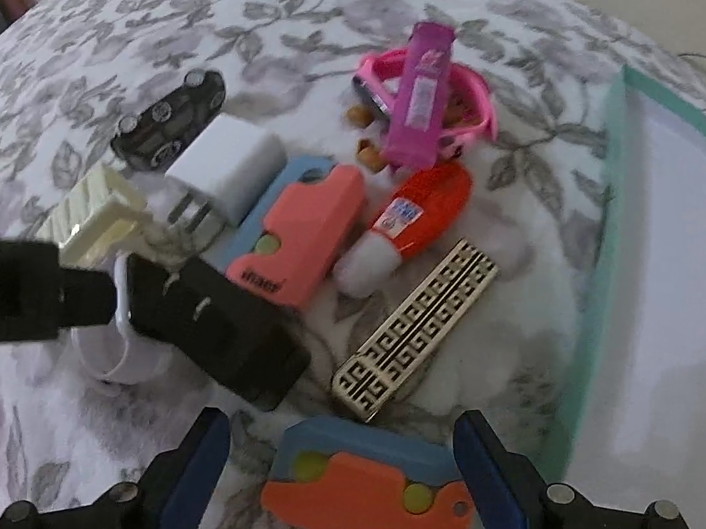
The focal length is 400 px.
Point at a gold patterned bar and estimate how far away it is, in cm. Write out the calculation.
Location: (418, 329)
Opposite edges: (393, 310), (435, 350)
Size in the image = √((435 - 393)² + (350 - 310)²) = 58 px
True size ≈ 2.1 cm
Depth = focal length × true size / size in the image = 400 × 2.1 / 58 = 14.5 cm
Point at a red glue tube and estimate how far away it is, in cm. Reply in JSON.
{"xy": [412, 223], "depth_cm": 15.2}
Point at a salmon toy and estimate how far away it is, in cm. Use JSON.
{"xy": [302, 235], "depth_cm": 15.2}
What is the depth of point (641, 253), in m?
0.157
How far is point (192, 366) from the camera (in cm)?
15.7
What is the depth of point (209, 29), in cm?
25.1
